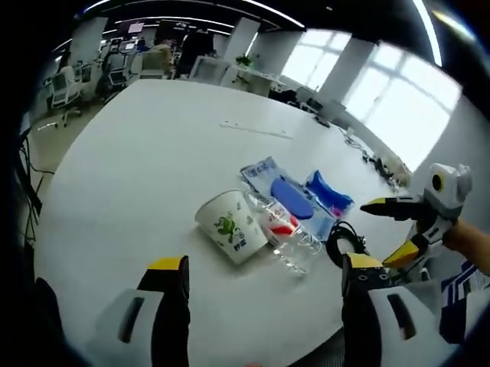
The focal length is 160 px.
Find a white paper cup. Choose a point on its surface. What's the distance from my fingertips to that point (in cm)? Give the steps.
Where the fingertips would meet: at (257, 250), depth ≈ 12.4 cm
White paper cup: at (225, 218), depth ≈ 18.4 cm
Ahead = object depth − fingertip depth = 18.4 − 12.4 = 6.0 cm
Right of the fingertips ≈ -3.9 cm
Down from the fingertips ≈ -1.6 cm
Straight-line distance = √(ahead² + right² + down²) = √(6.0² + (-3.9)² + (-1.6)²) = 7.3 cm
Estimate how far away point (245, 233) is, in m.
0.182
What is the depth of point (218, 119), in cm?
48.9
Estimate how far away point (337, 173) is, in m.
0.565
